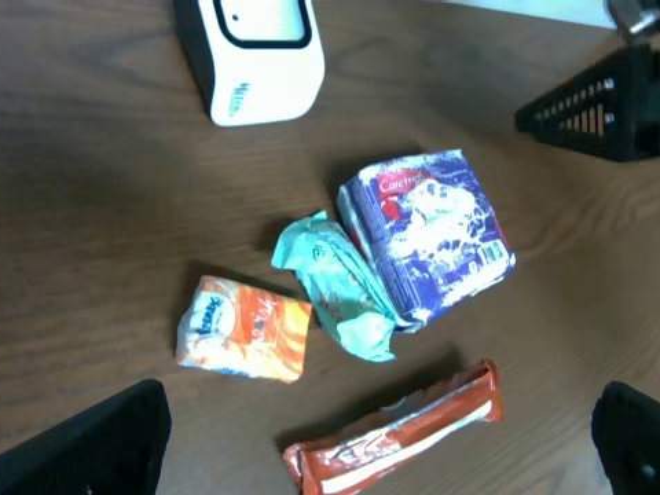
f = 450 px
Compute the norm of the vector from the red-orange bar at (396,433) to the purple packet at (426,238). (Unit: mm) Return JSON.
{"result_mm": 136}
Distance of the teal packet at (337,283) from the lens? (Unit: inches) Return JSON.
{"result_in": 12.4}
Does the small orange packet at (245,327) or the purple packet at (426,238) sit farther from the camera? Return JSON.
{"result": "purple packet"}
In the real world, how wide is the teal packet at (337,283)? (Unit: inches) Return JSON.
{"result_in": 2.0}
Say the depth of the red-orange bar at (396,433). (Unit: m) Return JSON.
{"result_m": 0.292}
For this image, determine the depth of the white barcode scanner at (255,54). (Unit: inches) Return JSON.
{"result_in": 12.1}
